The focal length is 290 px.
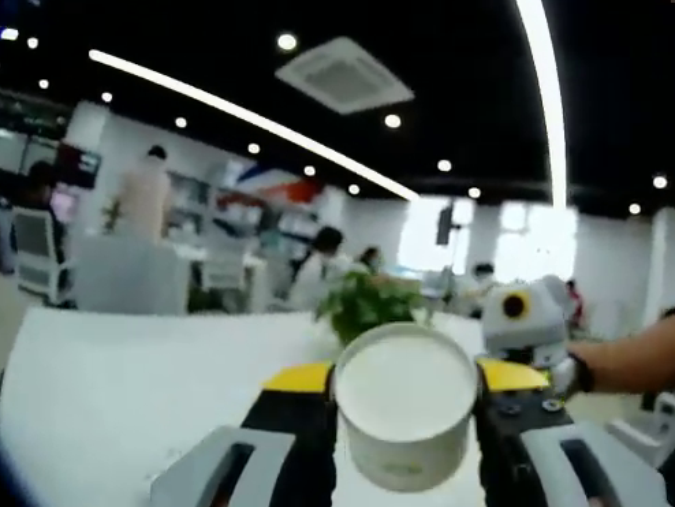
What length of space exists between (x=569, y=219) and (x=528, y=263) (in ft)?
4.001

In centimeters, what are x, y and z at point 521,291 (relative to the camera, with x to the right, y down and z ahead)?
(16.4, 3.7, 22.3)

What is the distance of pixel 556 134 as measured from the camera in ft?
6.550

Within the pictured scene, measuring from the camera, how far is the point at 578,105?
1911 millimetres

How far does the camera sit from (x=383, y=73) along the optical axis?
6.444 ft

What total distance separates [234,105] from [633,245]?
693.3 cm

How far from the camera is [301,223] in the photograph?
6.466m

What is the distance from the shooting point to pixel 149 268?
37.68 inches

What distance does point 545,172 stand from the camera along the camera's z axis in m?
3.694

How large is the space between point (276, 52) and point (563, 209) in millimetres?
5465

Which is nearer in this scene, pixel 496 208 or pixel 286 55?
pixel 286 55

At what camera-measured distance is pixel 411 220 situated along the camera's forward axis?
618.3 centimetres

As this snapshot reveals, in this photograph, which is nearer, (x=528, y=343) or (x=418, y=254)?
(x=528, y=343)

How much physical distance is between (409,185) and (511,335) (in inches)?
237.09

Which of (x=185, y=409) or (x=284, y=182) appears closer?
(x=185, y=409)

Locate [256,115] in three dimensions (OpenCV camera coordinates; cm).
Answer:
(-115.7, -178.3, 346.6)

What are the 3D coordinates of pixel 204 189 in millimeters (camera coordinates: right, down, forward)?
(-2488, -1113, 4852)

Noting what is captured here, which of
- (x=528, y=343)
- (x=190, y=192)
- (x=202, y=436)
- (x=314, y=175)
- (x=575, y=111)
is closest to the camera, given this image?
(x=528, y=343)

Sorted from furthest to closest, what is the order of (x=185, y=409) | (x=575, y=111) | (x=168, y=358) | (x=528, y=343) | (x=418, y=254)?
(x=418, y=254)
(x=575, y=111)
(x=168, y=358)
(x=185, y=409)
(x=528, y=343)

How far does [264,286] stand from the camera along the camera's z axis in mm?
2889

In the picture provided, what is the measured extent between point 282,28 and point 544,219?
538.0cm

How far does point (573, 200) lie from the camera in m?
4.156

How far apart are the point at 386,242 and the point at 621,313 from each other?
515.4 centimetres
